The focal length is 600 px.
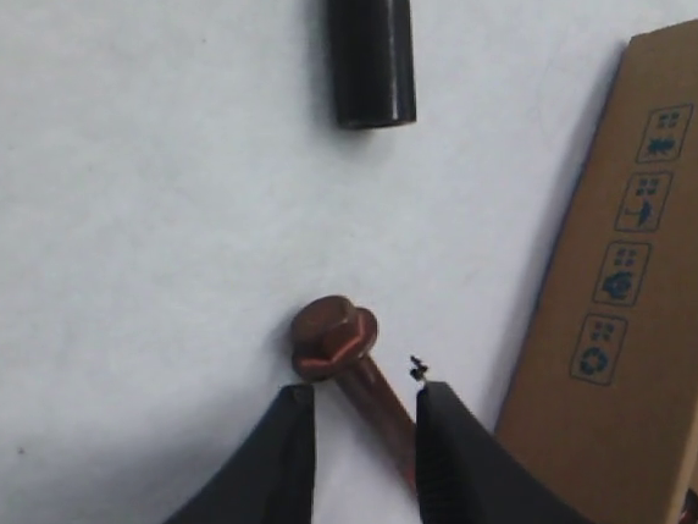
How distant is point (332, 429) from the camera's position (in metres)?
0.156

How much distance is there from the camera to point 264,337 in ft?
0.466

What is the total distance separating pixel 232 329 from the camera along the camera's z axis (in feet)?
0.450

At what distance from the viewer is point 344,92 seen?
5.26 inches

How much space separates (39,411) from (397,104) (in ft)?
0.310

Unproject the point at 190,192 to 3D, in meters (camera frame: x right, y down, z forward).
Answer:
(-0.034, -0.015, 0.128)

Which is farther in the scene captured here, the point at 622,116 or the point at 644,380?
the point at 622,116

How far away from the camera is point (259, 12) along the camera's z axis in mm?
132

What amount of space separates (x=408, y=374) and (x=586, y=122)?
0.105m

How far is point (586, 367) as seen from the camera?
0.527 ft

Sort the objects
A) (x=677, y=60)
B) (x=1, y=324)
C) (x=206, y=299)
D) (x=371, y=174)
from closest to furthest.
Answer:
(x=1, y=324)
(x=206, y=299)
(x=371, y=174)
(x=677, y=60)

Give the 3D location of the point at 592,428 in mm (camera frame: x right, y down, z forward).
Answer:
(62, 42, 152)

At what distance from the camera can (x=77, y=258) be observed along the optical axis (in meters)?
0.118

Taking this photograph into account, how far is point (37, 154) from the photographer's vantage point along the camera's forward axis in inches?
4.40

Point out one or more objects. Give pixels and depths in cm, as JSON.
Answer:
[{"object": "bolt", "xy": [355, 382], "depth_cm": 13.7}]

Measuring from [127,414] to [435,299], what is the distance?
8.6 cm

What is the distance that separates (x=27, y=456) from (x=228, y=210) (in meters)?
0.061

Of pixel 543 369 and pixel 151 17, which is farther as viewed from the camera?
pixel 543 369
